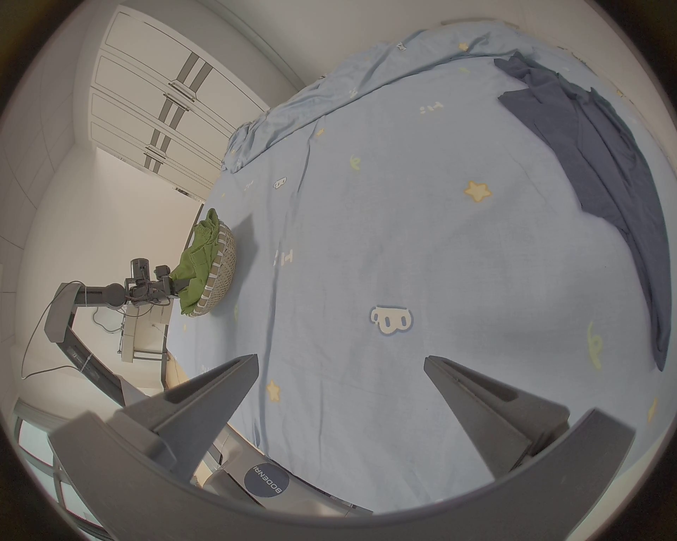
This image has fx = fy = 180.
Of the two, the spot at pixel (376,234) and the spot at pixel (359,135), the one nearest the camera is the spot at pixel (376,234).
The spot at pixel (290,337) is at a depth of 27.7 cm.
In the comparison between the spot at pixel (269,409) and the spot at pixel (443,391), the closer to the camera is the spot at pixel (443,391).
Comparing how far the spot at pixel (312,288) and the spot at pixel (189,176) are from the camera, the nearer is the spot at pixel (312,288).
The segment joining the spot at pixel (443,391) and the spot at pixel (290,337) has a length of 24.9 cm.
